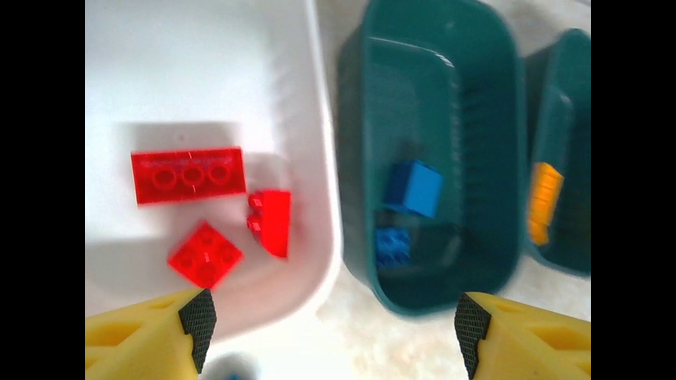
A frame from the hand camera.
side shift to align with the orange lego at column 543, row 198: 24.0 centimeters to the right
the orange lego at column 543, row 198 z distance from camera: 35.4 centimeters
